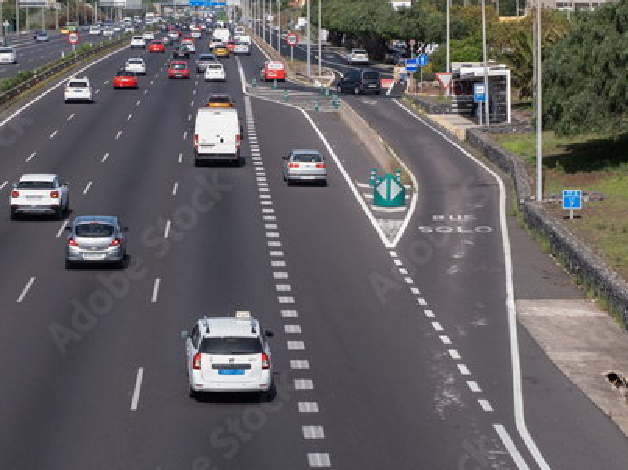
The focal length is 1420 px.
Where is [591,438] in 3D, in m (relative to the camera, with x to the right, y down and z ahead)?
(4.80, 3.52, 24.69)

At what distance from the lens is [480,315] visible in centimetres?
3403

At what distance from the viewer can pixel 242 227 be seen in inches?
1763

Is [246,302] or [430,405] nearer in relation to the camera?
[430,405]

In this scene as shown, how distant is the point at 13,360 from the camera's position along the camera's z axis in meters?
28.3

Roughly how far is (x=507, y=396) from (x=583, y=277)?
1050 cm

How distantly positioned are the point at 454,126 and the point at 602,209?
86.5 ft

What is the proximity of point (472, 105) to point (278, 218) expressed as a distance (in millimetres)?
34658

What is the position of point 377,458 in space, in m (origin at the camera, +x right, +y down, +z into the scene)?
(1.02, 3.56, 22.66)

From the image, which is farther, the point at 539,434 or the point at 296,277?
the point at 296,277

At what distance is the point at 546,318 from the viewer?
33.8 m

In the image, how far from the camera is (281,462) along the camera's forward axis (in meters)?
22.3

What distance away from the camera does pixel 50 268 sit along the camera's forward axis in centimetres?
3800

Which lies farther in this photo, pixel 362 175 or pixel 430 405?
pixel 362 175

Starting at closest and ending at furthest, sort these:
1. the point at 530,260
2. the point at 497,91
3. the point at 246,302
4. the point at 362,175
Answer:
the point at 246,302 < the point at 530,260 < the point at 362,175 < the point at 497,91

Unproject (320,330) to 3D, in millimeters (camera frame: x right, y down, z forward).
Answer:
(138, 2136, 31682)

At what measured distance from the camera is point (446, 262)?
4036 centimetres

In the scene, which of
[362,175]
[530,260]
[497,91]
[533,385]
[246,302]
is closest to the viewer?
[533,385]

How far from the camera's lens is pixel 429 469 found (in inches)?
874

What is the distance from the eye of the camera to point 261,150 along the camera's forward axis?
6213cm

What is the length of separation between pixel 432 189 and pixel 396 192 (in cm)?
449

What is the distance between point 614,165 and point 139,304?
2776 centimetres

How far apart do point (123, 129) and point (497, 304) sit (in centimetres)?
3596
